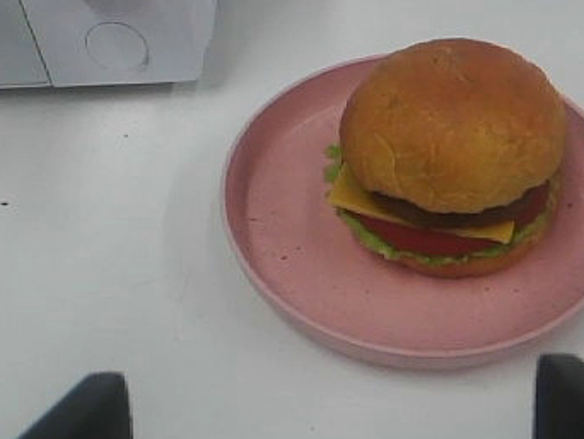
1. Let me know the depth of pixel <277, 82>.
54.7 centimetres
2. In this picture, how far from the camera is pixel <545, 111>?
38.3 centimetres
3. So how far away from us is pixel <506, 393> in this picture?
39.6 centimetres
